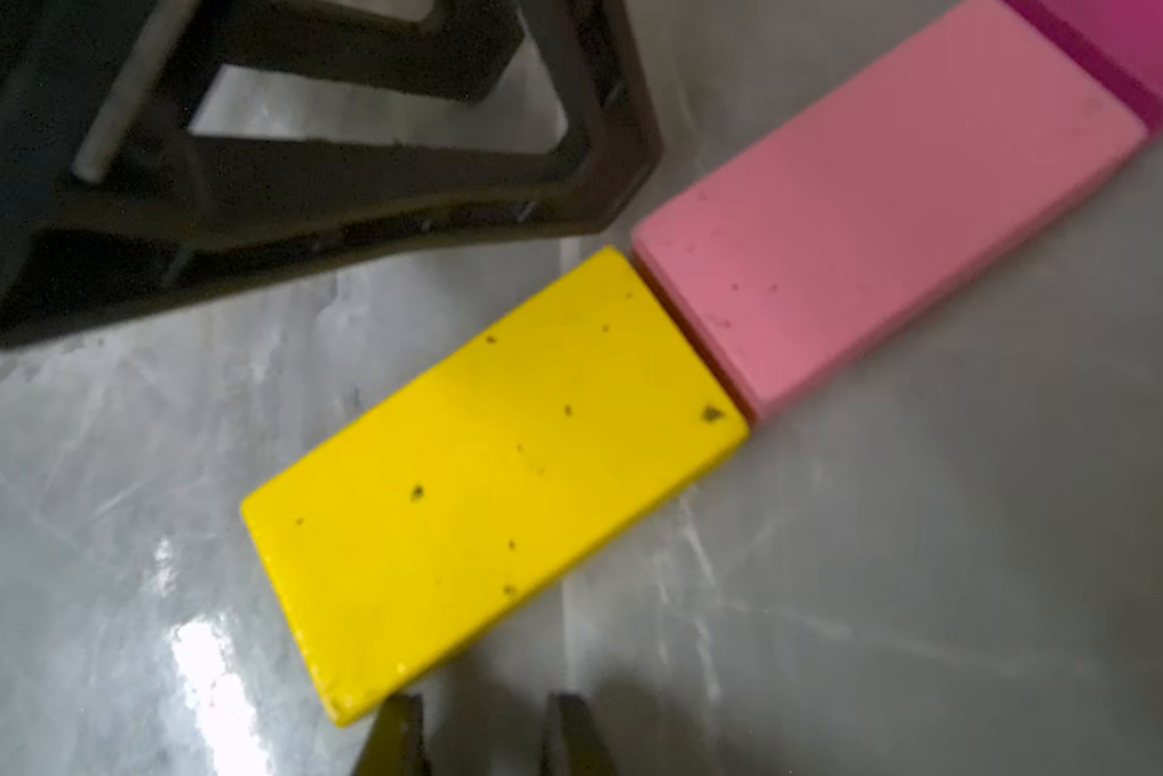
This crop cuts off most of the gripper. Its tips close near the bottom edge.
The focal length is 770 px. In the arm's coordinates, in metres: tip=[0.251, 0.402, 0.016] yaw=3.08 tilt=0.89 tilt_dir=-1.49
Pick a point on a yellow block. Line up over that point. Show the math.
Yellow block: pixel (496, 473)
Spot straight below the gripper: (496, 736)
Error right in the picture ≈ 0.002 m
Error up in the picture ≈ 0.028 m
Picture right, in the arm's axes = (cos(yaw), sin(yaw)) = (cos(3.08), sin(3.08)) = (-0.998, 0.062)
Picture up, in the arm's axes = (-sin(yaw), cos(yaw)) = (-0.062, -0.998)
Move = error right × picture right + error up × picture up = 0.002 × (-0.998, 0.062) + 0.028 × (-0.062, -0.998) = (-0.004, -0.028) m
Target = tip + move = (0.251, 0.402) + (-0.004, -0.028) = (0.247, 0.374) m
Distance to move = √((-0.004)² + (-0.028)²) = 0.028 m
Lined up before moving (within 0.02 m)? 0.028 ≥ 0.02, so no
